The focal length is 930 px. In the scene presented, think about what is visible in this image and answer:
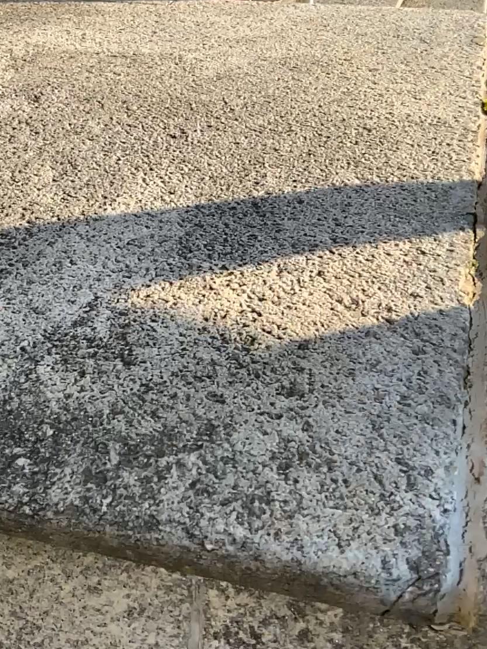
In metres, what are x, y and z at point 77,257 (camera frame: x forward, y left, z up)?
(0.79, 0.14, 0.06)

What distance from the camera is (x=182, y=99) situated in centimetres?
114

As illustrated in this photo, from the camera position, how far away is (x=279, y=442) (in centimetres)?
60

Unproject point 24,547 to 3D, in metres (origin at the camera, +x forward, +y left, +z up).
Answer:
(0.73, 0.17, -0.18)

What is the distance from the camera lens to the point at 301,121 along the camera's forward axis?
1.08 meters

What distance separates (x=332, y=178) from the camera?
0.94 meters

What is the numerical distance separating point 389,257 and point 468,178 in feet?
0.66

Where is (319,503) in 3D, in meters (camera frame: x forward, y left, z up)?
(0.55, -0.04, -0.10)

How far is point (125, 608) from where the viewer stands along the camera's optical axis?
0.74 m

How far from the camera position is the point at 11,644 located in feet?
2.64

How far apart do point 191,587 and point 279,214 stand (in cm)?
35

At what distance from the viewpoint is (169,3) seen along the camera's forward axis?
1.70m

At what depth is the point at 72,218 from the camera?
860 mm

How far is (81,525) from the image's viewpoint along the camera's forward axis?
54 cm

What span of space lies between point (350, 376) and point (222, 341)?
98mm

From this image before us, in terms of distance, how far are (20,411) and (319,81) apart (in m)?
0.75

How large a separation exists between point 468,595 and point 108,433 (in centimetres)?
24
